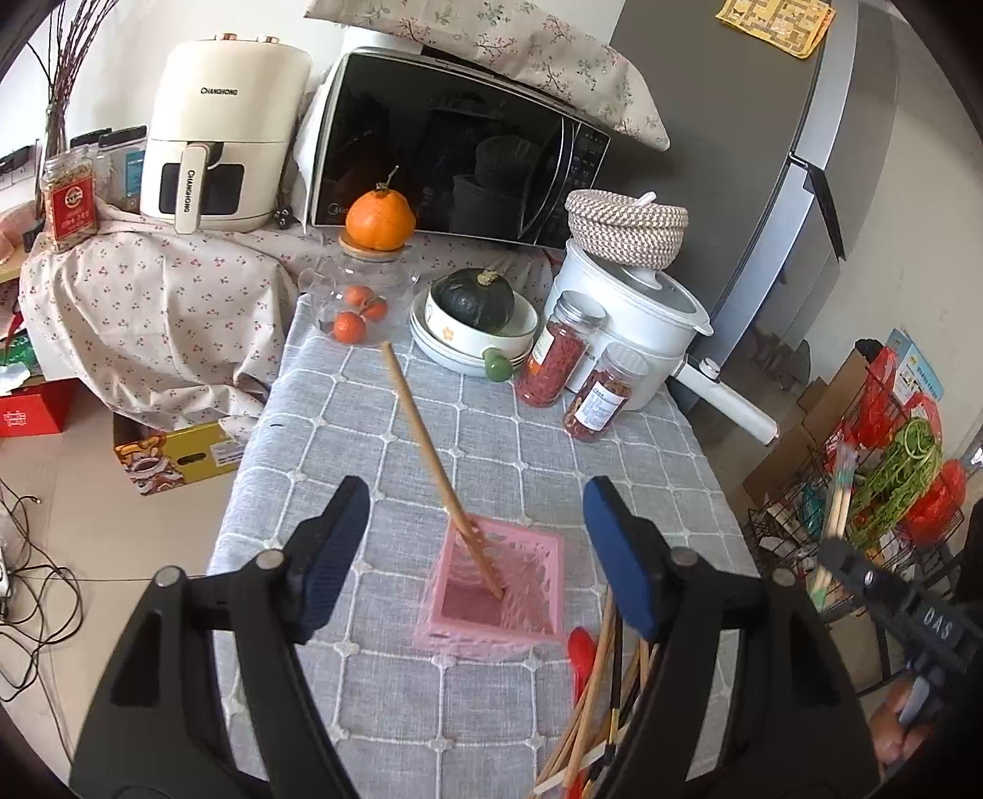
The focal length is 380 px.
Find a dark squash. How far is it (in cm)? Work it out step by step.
Location: (479, 298)
Edges: (440, 280), (512, 312)
Size in pixels = √((512 - 440)² + (312 - 280)²) = 79 px
Real size ≈ 10.2 cm
Depth = focal length · real size / size in pixels = 380 · 10.2 / 79 = 49.1 cm
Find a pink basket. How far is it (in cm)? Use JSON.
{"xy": [496, 633], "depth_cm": 16.9}
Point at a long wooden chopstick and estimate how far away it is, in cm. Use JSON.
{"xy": [459, 511], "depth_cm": 20.2}
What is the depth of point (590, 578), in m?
0.31
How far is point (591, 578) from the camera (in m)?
0.31
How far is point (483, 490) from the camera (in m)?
0.36
